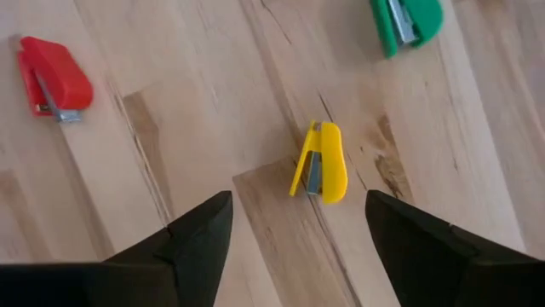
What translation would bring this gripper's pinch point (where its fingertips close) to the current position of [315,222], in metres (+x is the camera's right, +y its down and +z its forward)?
(0.011, 0.019, 0.045)

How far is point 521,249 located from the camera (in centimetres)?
14.2

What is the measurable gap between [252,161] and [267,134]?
0.018 m

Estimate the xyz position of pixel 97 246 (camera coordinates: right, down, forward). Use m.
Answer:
(-0.116, 0.059, 0.176)

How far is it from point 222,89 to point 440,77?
0.367ft

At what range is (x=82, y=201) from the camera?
0.172 m

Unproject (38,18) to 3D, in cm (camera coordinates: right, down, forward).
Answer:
(-13.9, -7.9, 15.9)

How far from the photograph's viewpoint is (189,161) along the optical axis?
15.9 centimetres

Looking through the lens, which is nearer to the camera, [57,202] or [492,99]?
[492,99]

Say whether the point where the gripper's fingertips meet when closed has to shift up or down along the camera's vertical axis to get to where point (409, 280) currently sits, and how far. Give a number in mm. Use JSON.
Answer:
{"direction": "down", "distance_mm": 18}

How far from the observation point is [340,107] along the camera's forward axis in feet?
0.473

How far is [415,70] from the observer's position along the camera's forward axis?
137 mm

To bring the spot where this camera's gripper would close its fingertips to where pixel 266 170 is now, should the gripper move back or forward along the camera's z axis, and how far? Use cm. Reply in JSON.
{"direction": "forward", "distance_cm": 4.5}

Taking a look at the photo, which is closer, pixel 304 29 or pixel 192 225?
pixel 192 225

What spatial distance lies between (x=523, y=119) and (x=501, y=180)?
1.23 inches

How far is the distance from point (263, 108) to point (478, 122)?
10.9 centimetres

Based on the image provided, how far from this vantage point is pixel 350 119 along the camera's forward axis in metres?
0.144

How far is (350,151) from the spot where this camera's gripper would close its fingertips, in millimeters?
51

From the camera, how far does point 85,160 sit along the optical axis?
0.551 feet

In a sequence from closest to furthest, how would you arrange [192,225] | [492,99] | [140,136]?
[192,225], [492,99], [140,136]

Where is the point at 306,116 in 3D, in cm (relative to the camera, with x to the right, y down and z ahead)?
(1.6, -2.0, 14.7)

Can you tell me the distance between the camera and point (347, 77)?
14.2cm

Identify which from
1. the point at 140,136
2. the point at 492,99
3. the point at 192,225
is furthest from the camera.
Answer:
the point at 140,136

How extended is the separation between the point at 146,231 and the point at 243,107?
0.098 meters

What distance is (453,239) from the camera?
6.7cm

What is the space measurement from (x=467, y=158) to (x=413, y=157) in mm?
27

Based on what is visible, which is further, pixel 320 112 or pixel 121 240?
pixel 121 240
